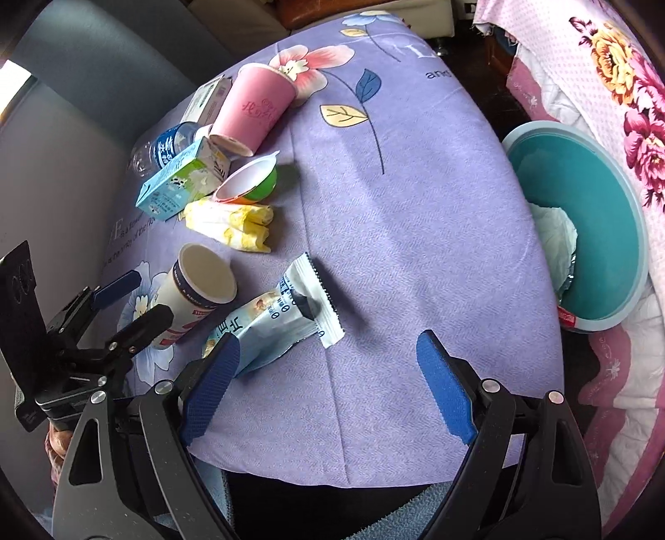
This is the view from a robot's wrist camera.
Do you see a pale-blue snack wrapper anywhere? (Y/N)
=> Y
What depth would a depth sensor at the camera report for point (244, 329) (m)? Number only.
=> 0.168
